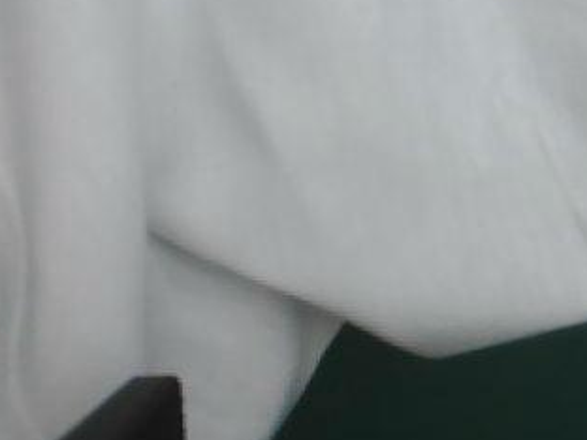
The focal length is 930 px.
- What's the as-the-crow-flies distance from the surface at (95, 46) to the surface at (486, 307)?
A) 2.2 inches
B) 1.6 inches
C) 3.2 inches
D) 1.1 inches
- C
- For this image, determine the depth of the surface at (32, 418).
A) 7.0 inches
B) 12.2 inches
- A
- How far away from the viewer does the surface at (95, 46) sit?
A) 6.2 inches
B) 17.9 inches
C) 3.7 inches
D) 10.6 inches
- A
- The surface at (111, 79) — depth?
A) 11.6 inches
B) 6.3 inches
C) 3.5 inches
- B
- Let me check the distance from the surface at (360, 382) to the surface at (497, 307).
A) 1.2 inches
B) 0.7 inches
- A
